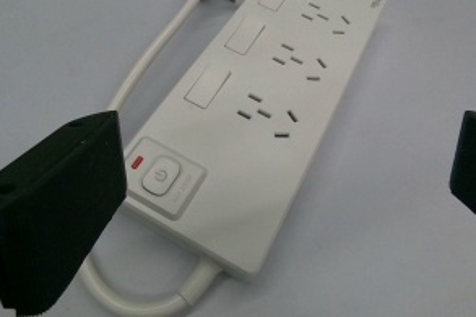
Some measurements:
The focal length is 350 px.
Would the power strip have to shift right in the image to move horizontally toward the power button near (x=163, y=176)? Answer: no
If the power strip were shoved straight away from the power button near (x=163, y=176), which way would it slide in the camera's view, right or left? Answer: right
